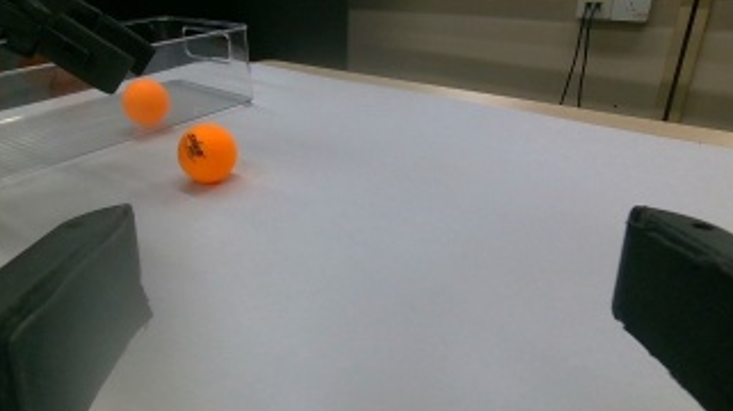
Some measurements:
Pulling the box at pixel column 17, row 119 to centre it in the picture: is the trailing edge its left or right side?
left
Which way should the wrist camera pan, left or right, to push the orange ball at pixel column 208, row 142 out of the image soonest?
right
